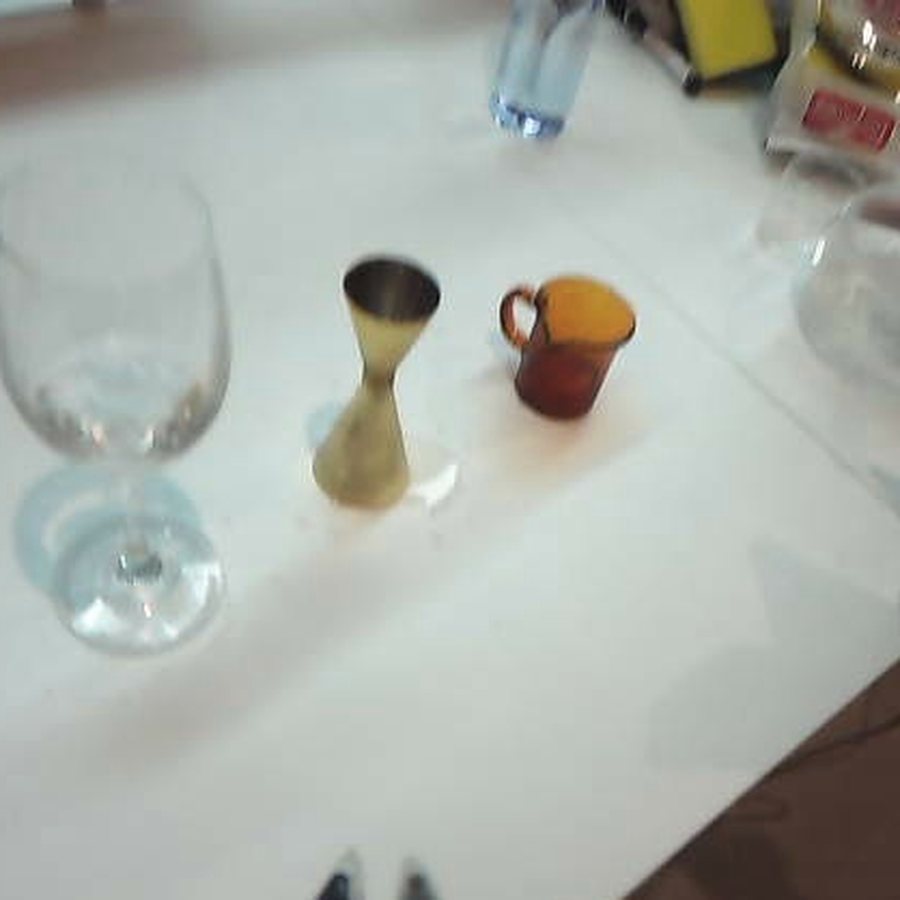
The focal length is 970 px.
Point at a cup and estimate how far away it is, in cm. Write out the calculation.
Pixel: (586, 321)
Edges: (559, 277), (586, 412)
Size in the image = √((586 - 559)² + (412 - 277)²) = 138 px
True size ≈ 7.8 cm
Distance = focal length · true size / size in the image = 970 · 7.8 / 138 = 54.8 cm
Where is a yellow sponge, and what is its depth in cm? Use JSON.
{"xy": [728, 33], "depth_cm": 81.2}
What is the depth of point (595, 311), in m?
0.550
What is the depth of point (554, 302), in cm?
55.0
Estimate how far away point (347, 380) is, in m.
0.553
